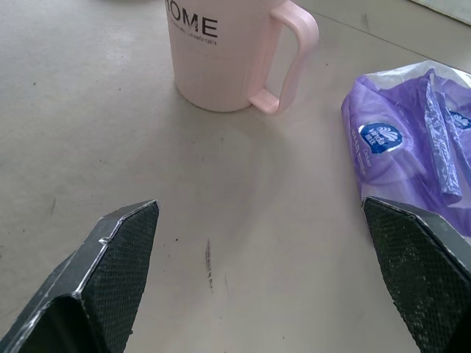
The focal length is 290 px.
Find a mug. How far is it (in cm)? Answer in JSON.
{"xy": [223, 40], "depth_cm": 16.1}
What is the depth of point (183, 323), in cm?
14.7
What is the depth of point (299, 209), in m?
0.18
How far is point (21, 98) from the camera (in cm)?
20.5
